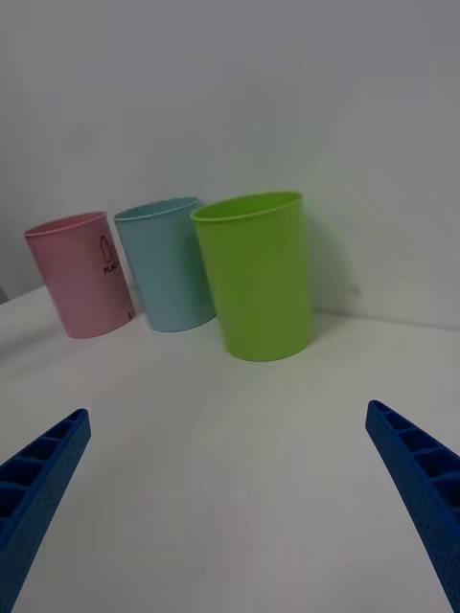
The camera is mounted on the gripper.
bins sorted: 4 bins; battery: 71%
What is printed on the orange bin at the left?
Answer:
That bin is pink; it has a dark bottle symbol and lettering.
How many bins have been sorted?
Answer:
4 bins
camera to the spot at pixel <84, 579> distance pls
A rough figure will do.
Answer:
31 cm
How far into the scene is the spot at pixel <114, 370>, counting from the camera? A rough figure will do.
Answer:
60 cm
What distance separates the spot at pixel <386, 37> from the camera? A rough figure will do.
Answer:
42 cm
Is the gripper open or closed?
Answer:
The gripper is open.
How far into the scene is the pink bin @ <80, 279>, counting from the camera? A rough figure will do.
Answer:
67 cm
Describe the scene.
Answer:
Three round, open-topped bins stand in a row on a white surface near a pale wall. One is pink, one is light blue and one is bright green. Two dark blue gripper fingers reach in from the lower left and right edges.
